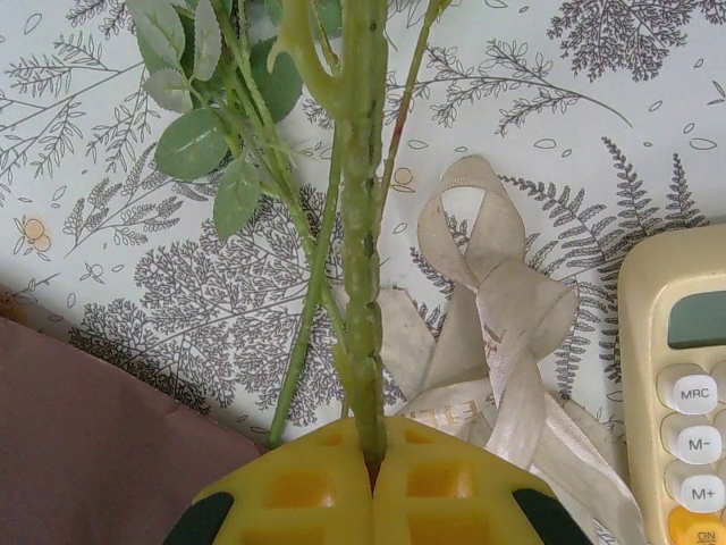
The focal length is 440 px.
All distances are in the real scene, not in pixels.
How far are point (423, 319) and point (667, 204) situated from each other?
108mm

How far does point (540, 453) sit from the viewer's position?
0.611 ft

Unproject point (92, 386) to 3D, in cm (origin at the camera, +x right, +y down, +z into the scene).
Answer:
(-11.8, 4.9, 18.8)

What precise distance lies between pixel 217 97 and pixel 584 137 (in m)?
0.151

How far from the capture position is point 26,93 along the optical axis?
0.202 meters

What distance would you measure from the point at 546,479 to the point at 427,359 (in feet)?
0.236

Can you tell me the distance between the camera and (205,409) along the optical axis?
0.678 ft

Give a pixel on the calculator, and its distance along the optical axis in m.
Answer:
(681, 376), 0.159 m

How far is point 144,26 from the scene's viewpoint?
0.184 meters

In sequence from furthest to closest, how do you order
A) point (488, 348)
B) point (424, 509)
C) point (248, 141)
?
point (248, 141) → point (488, 348) → point (424, 509)

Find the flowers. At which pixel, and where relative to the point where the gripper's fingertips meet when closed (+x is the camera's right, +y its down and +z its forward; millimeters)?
(363, 227), offset (-2, -42, -29)

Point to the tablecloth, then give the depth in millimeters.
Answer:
[613,114], 175 millimeters

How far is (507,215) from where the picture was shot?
0.180m

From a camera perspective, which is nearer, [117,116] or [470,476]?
[470,476]

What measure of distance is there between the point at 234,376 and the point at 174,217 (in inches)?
3.04

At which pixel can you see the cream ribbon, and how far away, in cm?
(499, 295), 15.5 cm

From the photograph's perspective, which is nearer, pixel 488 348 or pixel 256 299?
pixel 488 348

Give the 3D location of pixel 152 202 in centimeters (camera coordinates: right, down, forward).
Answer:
(-9.7, -3.1, 20.0)

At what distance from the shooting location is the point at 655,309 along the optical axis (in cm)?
15.8

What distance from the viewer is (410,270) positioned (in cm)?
19.0

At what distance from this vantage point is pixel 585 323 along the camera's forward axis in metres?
0.184
